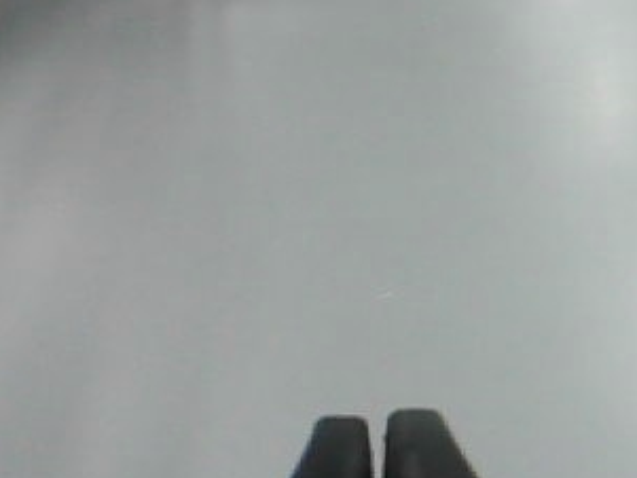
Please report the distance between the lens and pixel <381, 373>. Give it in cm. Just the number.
148
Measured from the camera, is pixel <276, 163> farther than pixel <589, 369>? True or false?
True.
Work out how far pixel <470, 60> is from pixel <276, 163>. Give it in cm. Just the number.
55
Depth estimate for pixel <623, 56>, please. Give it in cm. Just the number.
218
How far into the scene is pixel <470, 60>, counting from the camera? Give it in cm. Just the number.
217
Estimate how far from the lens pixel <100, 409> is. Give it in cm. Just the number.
143
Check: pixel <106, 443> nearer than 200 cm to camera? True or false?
True.
